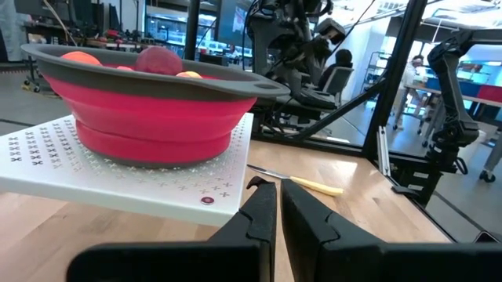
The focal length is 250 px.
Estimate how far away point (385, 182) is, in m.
0.63
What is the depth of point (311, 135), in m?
0.79
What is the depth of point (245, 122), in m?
0.41
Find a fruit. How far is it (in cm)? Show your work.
Location: (158, 61)
Edge pixels: (138, 57), (181, 63)
Apparent size = √((181 − 138)² + (63 − 57)²) = 43 px
True size ≈ 4.0 cm
Distance from the camera = focal length × true size ÷ apparent size = 250 × 4.0 ÷ 43 = 23.3 cm
